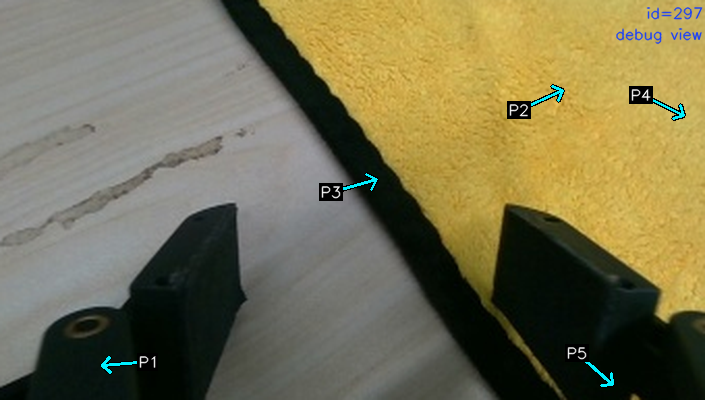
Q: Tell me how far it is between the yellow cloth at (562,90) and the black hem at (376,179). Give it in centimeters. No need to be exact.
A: About 7 centimetres
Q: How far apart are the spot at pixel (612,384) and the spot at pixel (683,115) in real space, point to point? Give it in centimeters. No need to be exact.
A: About 11 centimetres
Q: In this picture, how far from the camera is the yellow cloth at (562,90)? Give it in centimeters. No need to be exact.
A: About 15 centimetres
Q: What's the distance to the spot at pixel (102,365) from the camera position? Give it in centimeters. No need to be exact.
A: About 6 centimetres
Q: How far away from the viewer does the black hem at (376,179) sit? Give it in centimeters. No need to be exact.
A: About 13 centimetres
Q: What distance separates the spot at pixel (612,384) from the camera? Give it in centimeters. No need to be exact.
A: About 7 centimetres
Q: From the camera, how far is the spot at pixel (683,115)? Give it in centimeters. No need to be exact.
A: About 15 centimetres
